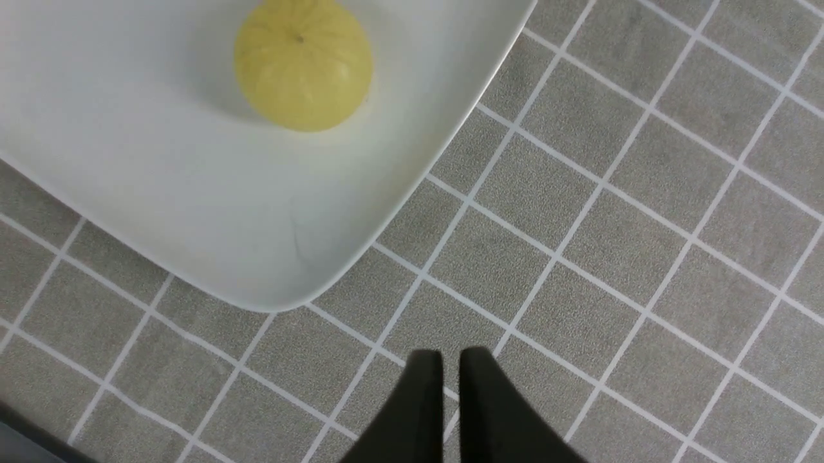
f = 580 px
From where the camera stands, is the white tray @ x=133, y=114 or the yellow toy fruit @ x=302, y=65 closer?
The yellow toy fruit
